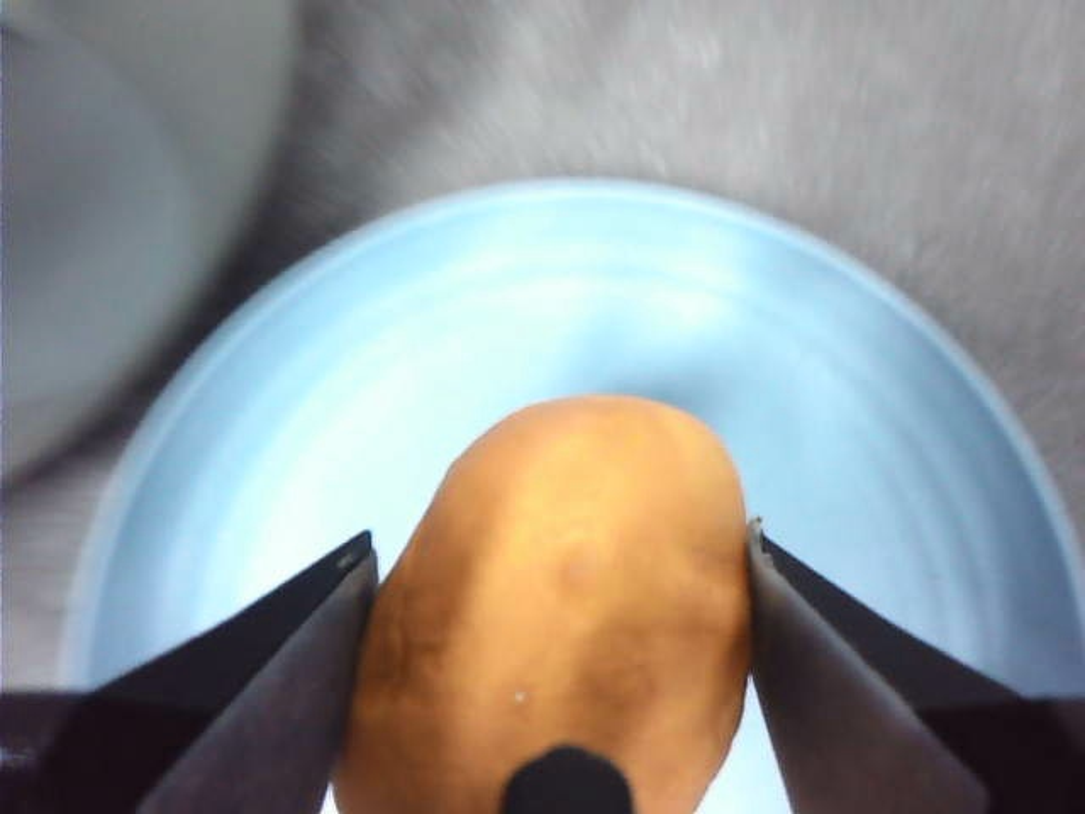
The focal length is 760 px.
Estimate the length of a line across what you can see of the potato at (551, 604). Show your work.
True size ≈ 5.6 cm
Endpoints: (375, 604), (748, 604)
Size in pixels = 748 - 375 = 373 px
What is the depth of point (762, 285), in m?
0.18
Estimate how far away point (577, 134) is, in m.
0.21
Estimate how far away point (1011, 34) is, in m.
0.21
